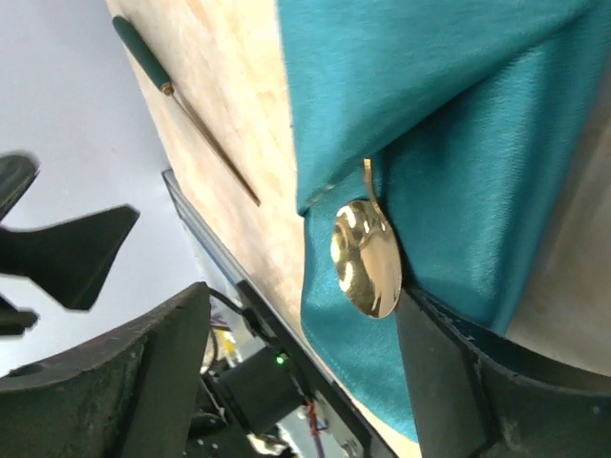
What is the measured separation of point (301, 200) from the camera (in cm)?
15.7

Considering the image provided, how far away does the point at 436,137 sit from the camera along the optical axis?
0.315 ft

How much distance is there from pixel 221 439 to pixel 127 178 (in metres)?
0.343

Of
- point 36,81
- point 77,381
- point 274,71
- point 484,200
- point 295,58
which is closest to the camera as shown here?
point 77,381

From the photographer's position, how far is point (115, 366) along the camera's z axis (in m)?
0.078

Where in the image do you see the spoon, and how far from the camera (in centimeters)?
[367,258], 13.3 centimeters

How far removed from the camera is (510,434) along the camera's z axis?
6.7cm

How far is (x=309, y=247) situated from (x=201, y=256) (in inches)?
17.48

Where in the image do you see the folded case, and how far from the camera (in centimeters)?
(443,143), 9.4 centimeters

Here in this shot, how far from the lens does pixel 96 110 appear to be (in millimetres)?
454

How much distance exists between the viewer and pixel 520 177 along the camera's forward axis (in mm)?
78

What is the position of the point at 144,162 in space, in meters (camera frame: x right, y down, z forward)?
(-0.202, -0.083, 0.523)

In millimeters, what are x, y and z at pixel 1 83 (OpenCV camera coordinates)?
(-288, -138, 393)

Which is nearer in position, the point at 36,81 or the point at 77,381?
the point at 77,381

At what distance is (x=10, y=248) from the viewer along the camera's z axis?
0.920ft

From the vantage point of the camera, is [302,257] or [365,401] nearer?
[365,401]

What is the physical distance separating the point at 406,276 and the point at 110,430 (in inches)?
3.64

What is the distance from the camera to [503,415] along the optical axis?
0.226 ft

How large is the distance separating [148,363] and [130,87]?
0.442m
